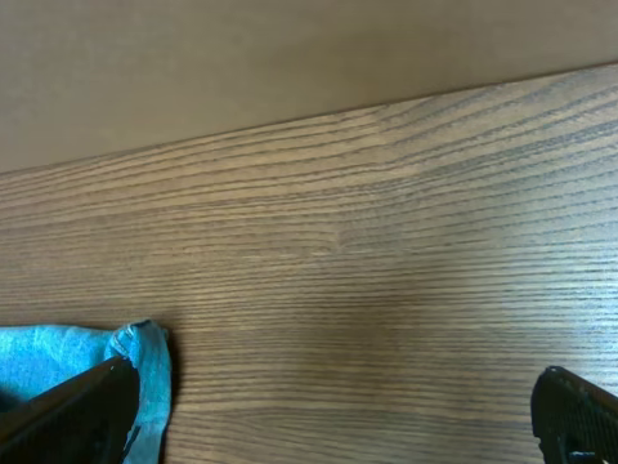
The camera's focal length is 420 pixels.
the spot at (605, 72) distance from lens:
19.2cm
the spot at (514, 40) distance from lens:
17.6cm
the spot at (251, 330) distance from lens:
25.2cm
